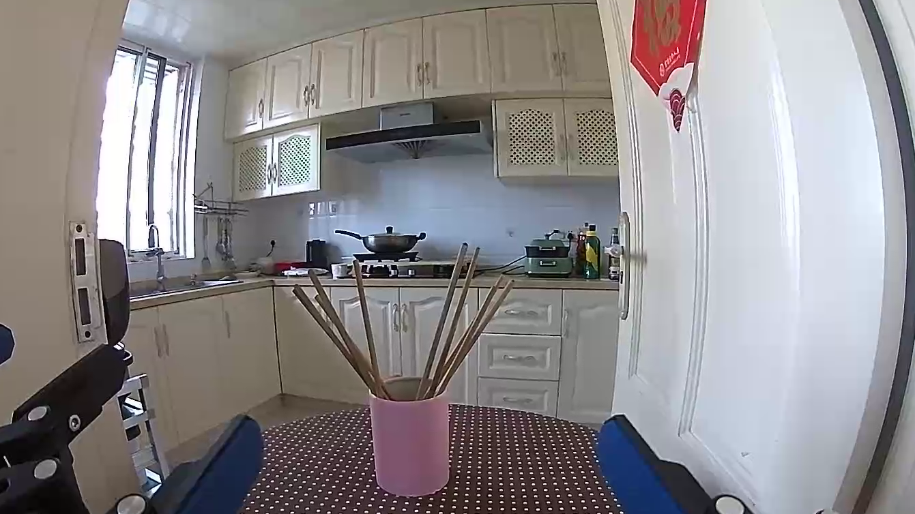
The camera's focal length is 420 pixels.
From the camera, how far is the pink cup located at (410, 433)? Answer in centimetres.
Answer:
38.7cm
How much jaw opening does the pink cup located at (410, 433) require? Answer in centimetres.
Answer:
7.5cm
